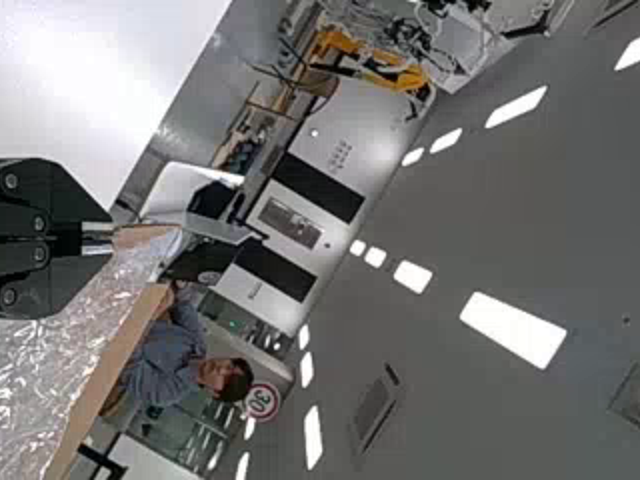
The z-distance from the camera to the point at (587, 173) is 3.21 meters.
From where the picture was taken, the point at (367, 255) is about 7.93 meters away.
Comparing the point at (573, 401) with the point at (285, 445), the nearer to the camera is the point at (573, 401).
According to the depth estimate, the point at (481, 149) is 5.47 meters from the camera.
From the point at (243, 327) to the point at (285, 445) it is 3.68 meters.
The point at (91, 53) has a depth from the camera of 0.37 meters.
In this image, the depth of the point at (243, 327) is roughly 9.55 meters.
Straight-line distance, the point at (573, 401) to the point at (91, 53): 2.58 meters.
